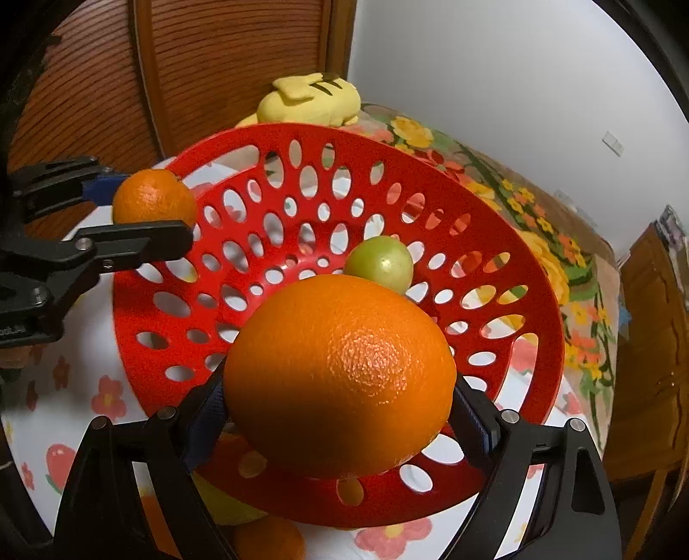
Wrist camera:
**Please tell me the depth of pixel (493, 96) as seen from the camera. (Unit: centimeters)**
It's roughly 113.6 cm from the lens.

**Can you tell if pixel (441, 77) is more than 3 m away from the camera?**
No

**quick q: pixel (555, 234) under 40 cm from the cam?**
No

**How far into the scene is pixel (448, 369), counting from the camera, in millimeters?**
Depth: 79 mm.

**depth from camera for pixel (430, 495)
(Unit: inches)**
About 2.7 in.

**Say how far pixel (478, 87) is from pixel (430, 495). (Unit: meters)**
The distance is about 1.927 m.

